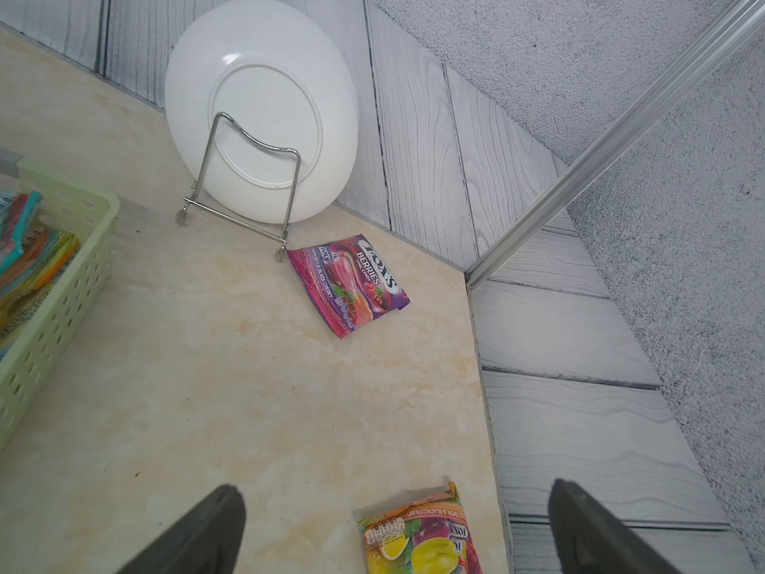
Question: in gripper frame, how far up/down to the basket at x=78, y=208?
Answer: The gripper should go 37 mm up.

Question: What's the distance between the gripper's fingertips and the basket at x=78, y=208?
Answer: My estimate: 339 mm.

